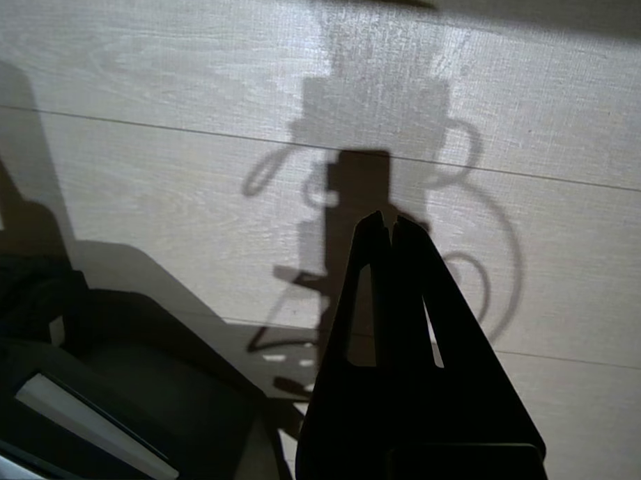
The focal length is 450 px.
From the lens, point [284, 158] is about 42 centimetres away.
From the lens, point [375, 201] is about 43 centimetres away.
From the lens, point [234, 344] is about 50 centimetres away.
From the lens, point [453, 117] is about 39 centimetres away.
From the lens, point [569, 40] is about 36 centimetres away.
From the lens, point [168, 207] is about 45 centimetres away.
